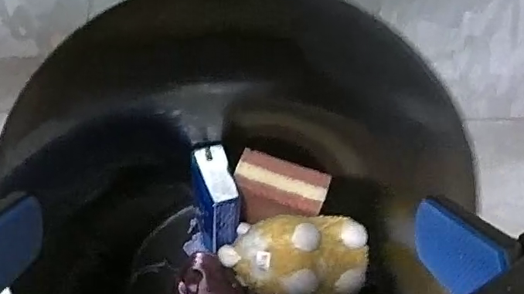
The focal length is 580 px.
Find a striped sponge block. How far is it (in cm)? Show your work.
Location: (280, 183)
Opposite edges: (236, 179), (321, 207)
Size in the image = √((321 - 236)² + (207 - 179)²) = 89 px
Actual size ≈ 6.6 cm
Distance from the camera = focal length · actual size / size in the image = 580 · 6.6 / 89 = 43.0 cm
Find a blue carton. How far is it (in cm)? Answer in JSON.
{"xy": [214, 193], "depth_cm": 40.3}
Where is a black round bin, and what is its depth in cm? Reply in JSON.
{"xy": [245, 47], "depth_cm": 34.7}
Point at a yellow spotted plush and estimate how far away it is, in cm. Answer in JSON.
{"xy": [297, 255], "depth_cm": 34.1}
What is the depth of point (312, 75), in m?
0.36
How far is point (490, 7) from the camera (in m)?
0.65
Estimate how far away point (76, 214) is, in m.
0.34
